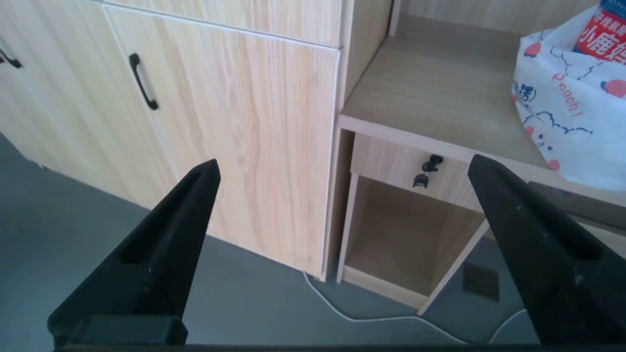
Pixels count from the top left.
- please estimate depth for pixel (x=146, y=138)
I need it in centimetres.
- The depth is 77.3cm.
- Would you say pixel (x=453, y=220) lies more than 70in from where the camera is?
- No.
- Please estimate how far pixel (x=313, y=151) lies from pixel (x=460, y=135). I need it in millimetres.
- About 248mm apart.
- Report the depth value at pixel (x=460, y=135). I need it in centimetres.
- About 49.5cm.
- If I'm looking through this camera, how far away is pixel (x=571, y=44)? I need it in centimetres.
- That's 54.2cm.
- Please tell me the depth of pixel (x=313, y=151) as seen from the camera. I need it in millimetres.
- Somewhere near 599mm.
